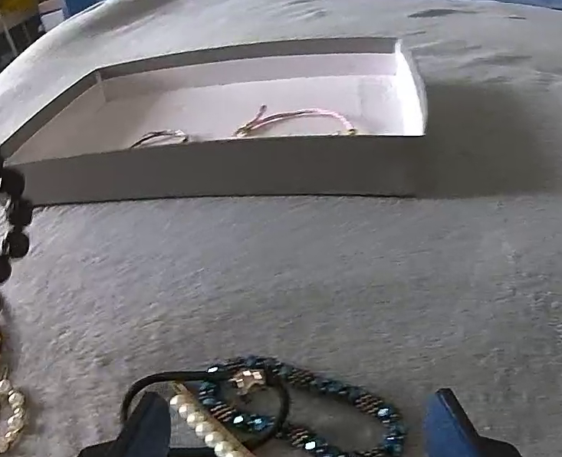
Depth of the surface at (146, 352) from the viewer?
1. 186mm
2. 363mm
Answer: 1
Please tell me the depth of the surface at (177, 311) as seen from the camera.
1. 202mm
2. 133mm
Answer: 1
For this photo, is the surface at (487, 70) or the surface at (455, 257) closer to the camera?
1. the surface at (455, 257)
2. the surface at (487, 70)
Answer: 1
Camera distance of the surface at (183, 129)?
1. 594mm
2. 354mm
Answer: 2
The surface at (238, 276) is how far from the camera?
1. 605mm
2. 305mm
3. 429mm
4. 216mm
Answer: 4
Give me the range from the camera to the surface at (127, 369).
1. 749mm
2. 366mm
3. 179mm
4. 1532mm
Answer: 3
